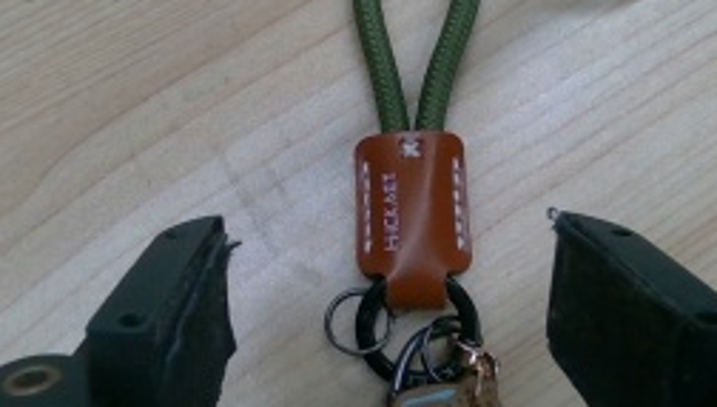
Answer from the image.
Q: What's the depth of the point at (337, 72) in this frame? Round it.
A: 16 centimetres
Q: How far from the camera would you say the point at (448, 175) is? Round it.
A: 14 centimetres
Q: Please tell me the depth of the point at (445, 328) as seen from the camera. Round it.
A: 14 centimetres
Q: What depth does the camera see the keychain at (422, 240) at? Round it.
A: 14 centimetres
Q: Please report the distance between the lens and the point at (83, 234). Round it.
A: 15 centimetres
Q: how far apart the point at (448, 175) and the point at (337, 72)
Round it.
A: 4 centimetres
Q: So how far is the point at (163, 337) from the keychain at (422, 240)? Round it.
A: 8 centimetres
Q: Quick one: depth of the point at (448, 27)? Round it.
A: 15 centimetres
